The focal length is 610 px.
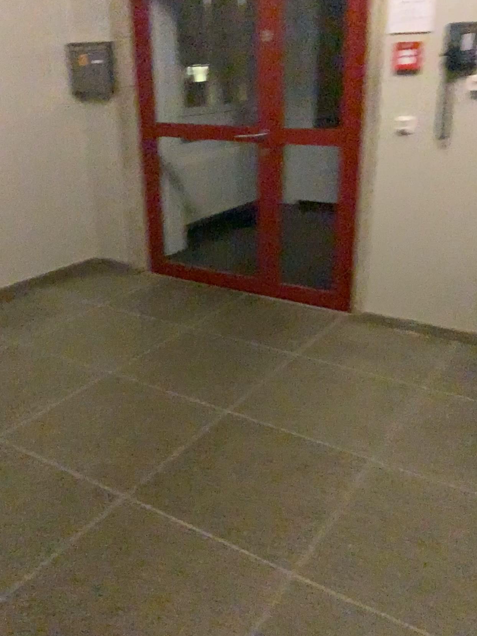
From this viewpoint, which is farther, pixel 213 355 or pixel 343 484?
pixel 213 355

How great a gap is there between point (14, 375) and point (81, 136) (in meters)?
2.00

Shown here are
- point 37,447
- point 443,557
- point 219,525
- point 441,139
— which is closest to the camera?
point 443,557

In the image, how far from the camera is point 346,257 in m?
3.67

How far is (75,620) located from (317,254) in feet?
10.6

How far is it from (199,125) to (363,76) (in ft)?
4.18

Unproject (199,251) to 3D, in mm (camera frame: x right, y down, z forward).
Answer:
(-315, -530, 4882)

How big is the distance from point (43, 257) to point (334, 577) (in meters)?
3.27

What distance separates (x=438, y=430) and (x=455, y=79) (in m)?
1.72

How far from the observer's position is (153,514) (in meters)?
2.15

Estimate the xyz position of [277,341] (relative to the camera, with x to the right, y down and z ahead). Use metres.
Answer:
(0.22, 0.13, 3.45)

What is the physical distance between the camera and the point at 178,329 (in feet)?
11.9

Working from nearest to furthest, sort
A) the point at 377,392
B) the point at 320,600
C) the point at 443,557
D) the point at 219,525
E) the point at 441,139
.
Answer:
the point at 320,600, the point at 443,557, the point at 219,525, the point at 377,392, the point at 441,139

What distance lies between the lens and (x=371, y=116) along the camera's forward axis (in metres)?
3.33

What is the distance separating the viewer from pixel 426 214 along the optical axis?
332 cm

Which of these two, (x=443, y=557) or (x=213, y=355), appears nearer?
(x=443, y=557)

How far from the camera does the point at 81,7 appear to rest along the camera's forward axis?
158 inches

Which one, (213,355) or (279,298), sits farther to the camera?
(279,298)

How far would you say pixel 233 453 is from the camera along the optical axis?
8.13 feet

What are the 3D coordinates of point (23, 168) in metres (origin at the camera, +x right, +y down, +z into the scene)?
(-1.47, -1.02, 4.13)

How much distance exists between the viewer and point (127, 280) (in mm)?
4399

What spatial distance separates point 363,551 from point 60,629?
93 cm

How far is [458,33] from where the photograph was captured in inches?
114
